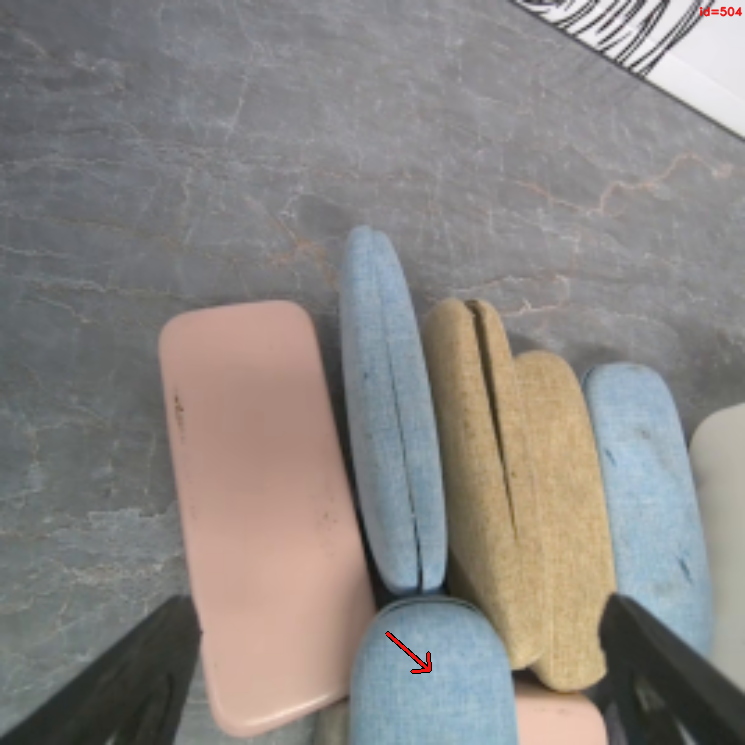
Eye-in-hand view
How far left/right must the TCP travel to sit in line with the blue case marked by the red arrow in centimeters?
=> 1.0 cm right
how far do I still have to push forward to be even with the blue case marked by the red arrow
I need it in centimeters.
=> 2.6 cm
